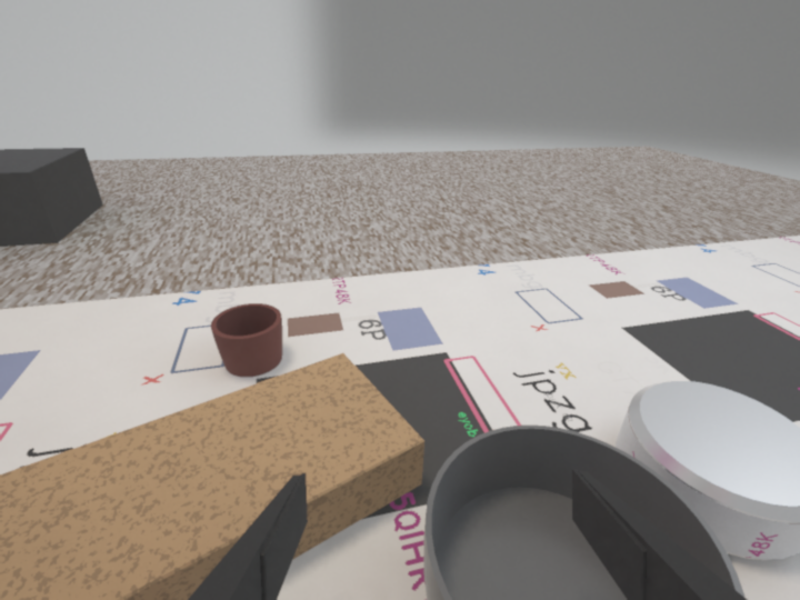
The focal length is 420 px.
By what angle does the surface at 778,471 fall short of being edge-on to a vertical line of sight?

90°

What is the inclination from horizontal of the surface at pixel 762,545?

90°

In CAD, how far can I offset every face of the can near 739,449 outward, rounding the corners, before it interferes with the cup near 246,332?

21.4 cm

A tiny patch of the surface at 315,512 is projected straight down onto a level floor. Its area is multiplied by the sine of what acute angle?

0°

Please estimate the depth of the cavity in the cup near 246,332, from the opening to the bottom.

3.1 cm

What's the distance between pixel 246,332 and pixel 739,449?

29.6 cm

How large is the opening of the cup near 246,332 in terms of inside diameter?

3.9 cm

